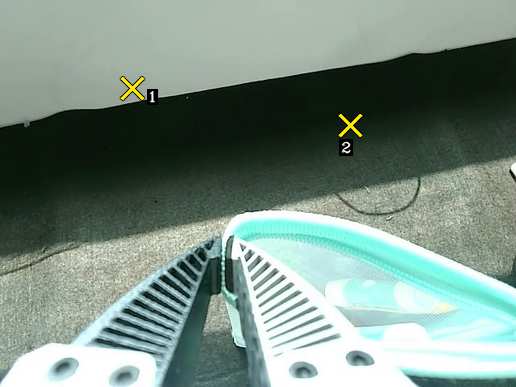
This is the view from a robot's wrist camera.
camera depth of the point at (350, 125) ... 32.1 centimetres
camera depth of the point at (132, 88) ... 25.6 centimetres
